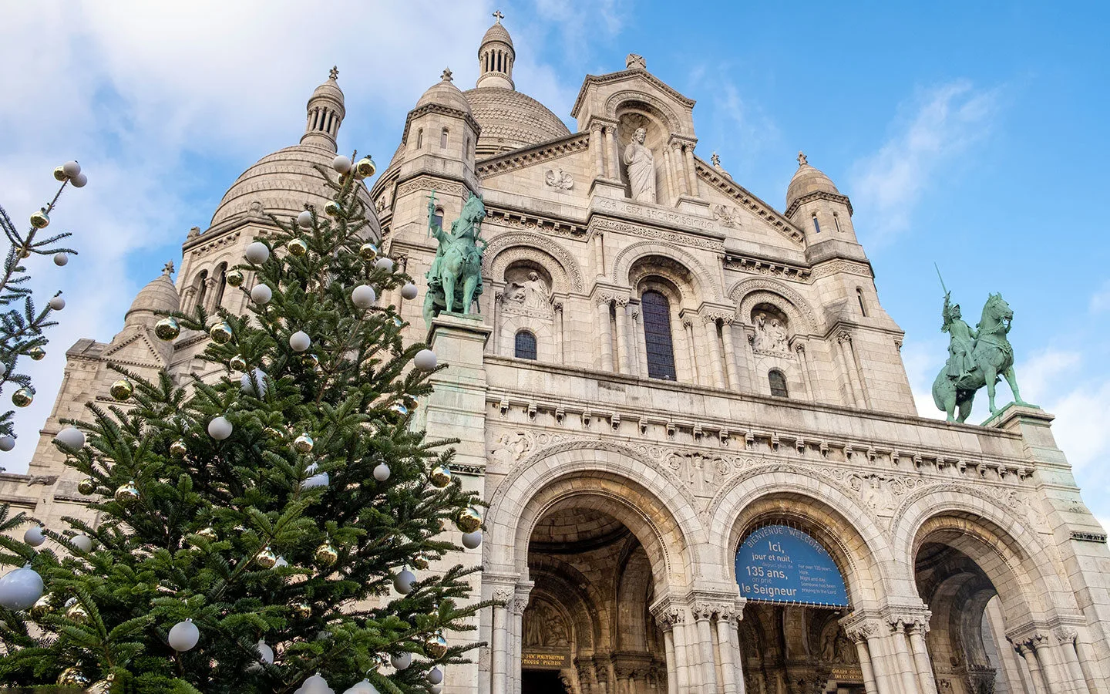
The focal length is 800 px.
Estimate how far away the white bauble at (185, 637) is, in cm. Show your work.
Endpoints: (184, 620), (184, 652)
Real size ≈ 22.2 cm
Size in pixels = 652 - 620 = 32 px
Depth = focal length * real size / size in pixels = 800 * 22.2 / 32 = 555.0 cm
